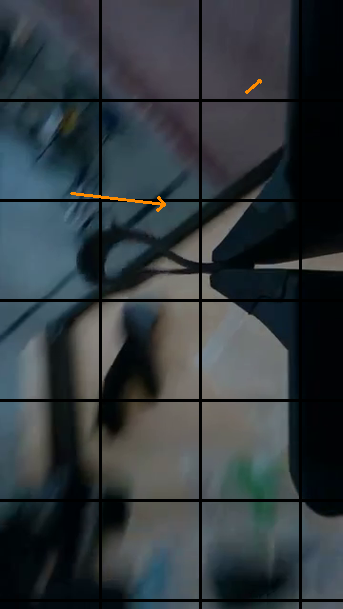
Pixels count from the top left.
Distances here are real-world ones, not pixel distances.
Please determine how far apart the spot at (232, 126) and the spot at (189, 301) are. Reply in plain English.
Around 31.7 in.
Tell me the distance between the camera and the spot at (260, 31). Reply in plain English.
About 31.8 in from the camera.
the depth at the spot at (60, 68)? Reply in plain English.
96.3 in or so.
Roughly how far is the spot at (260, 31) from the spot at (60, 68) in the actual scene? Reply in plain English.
Estimated: 90.6 in.
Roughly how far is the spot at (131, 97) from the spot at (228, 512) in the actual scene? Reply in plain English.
Straight line: 38.2 in.
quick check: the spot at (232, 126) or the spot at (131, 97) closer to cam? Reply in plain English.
The spot at (131, 97) is in front.
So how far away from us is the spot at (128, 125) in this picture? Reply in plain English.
Somewhere near 82.3 in.
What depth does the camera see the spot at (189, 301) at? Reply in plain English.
18.6 in, roughly.
